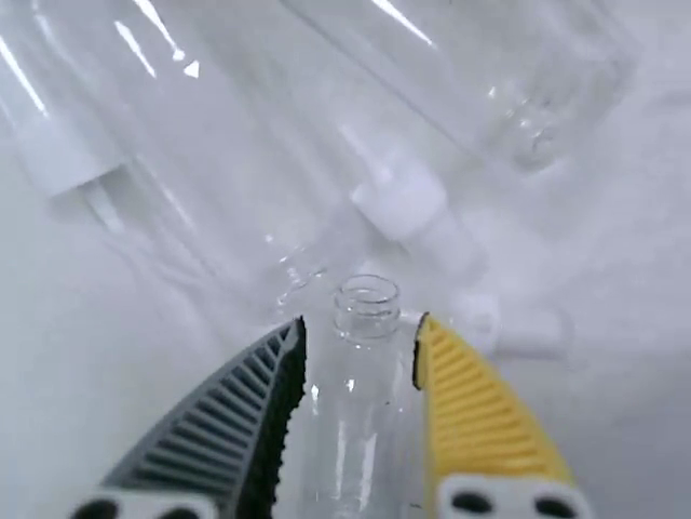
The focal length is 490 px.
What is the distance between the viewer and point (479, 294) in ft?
0.563

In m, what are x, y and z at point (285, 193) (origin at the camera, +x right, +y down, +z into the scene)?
(-0.020, -0.022, 0.156)

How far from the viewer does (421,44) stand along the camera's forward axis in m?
0.143

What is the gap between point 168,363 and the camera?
0.575ft

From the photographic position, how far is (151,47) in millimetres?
140

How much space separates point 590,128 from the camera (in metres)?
0.154

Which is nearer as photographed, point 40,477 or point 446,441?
point 446,441

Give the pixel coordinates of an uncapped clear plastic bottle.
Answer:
[362, 433]

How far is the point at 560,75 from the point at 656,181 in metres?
0.050

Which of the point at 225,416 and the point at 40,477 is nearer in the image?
the point at 225,416

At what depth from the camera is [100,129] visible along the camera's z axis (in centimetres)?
14.7

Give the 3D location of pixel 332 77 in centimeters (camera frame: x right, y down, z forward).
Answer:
(-0.4, -5.4, 14.5)

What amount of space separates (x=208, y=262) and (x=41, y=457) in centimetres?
10.6

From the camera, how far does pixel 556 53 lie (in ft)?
0.478

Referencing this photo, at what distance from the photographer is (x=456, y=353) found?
0.113 metres

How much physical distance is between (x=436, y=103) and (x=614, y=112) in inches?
2.22

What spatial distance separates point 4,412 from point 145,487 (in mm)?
138

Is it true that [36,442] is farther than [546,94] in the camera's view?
Yes
